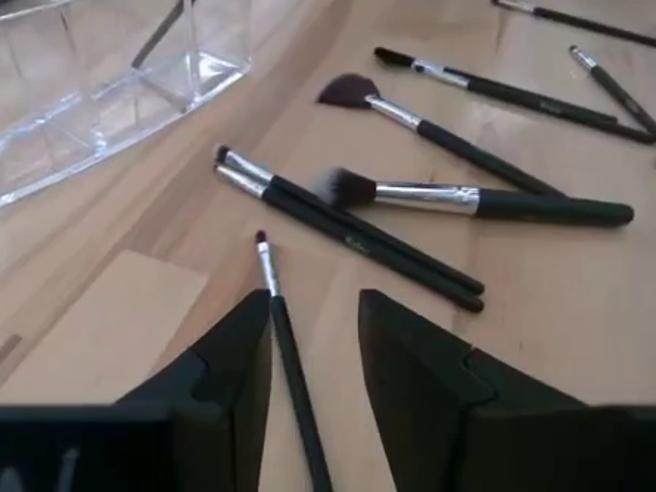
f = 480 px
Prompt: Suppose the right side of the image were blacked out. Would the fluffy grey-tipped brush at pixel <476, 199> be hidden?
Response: Yes.

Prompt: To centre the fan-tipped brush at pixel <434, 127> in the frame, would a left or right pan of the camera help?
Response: Right.

